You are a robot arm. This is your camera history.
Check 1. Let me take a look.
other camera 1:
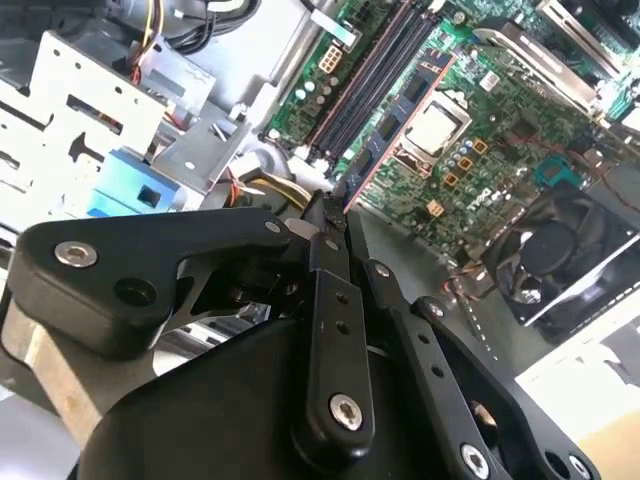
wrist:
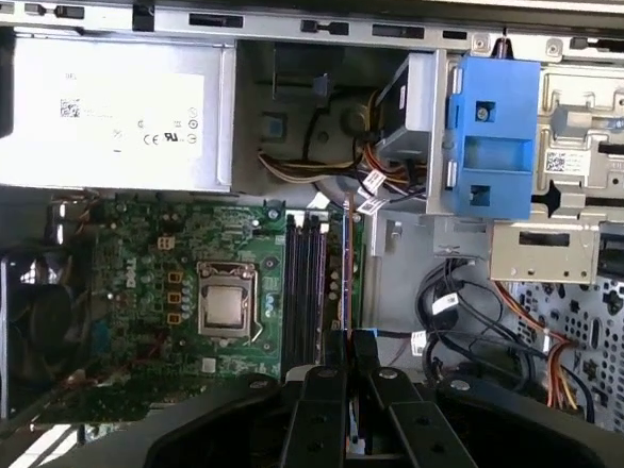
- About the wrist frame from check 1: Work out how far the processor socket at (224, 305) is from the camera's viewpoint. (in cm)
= 36.9
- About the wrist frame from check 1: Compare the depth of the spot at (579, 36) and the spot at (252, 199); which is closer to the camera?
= spot at (579, 36)
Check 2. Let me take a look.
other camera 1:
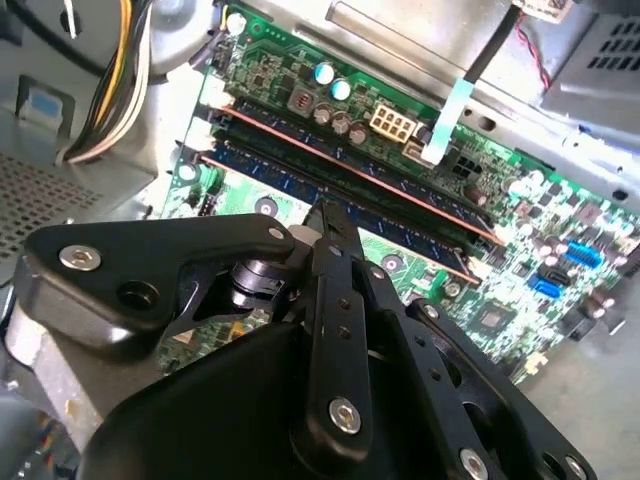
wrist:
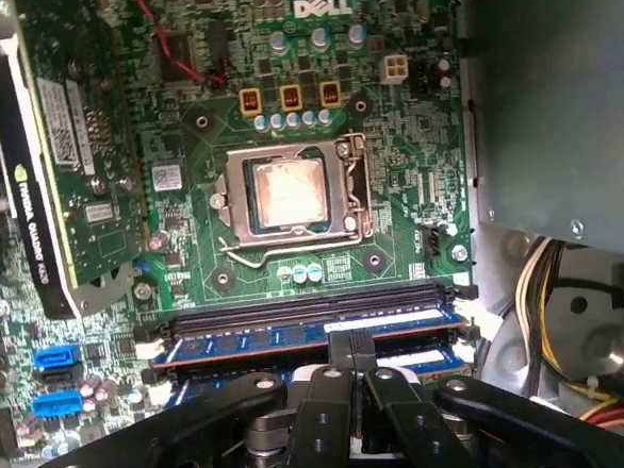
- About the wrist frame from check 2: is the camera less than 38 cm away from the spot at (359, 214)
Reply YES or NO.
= YES.
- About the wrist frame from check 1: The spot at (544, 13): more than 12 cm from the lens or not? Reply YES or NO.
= YES.
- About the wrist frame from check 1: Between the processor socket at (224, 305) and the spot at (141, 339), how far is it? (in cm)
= 8.2
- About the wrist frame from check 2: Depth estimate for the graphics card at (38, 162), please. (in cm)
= 12.6
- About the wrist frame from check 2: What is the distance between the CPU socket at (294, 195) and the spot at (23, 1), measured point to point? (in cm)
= 11.8
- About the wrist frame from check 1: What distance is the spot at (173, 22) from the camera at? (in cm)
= 20.9
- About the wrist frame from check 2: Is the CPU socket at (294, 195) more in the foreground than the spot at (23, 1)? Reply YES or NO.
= NO.
